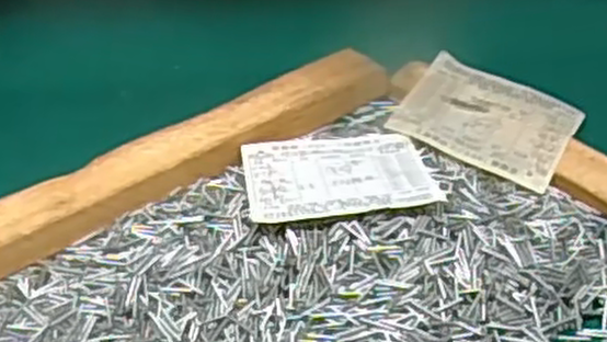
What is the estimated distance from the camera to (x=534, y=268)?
1.501 feet

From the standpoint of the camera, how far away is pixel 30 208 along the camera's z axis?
47.9 cm

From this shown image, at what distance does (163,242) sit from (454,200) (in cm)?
17.4

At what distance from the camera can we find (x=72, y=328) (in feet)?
1.414

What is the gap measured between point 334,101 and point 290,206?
117 mm

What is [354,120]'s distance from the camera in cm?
57.1

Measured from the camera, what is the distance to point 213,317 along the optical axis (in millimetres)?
440

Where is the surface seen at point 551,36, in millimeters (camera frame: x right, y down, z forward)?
(206, -112, 687)

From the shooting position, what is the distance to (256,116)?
536 mm

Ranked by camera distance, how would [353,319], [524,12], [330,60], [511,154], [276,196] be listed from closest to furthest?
1. [353,319]
2. [276,196]
3. [511,154]
4. [330,60]
5. [524,12]

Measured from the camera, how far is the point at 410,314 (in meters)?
0.433

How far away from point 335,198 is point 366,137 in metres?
0.083

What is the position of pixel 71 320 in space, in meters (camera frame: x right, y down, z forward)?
(-0.123, 0.079, 0.434)

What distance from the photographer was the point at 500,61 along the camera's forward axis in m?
0.689

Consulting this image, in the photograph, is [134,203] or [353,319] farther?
[134,203]

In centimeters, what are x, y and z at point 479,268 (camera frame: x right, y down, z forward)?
(9.7, 5.3, 45.4)

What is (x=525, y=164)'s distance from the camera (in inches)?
20.42

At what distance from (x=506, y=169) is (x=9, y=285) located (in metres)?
0.306

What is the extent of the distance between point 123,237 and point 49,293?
5.4cm

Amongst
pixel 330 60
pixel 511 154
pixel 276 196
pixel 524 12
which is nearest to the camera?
pixel 276 196

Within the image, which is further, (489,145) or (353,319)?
(489,145)

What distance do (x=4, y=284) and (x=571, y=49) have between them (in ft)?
1.524

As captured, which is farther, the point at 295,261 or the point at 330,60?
the point at 330,60
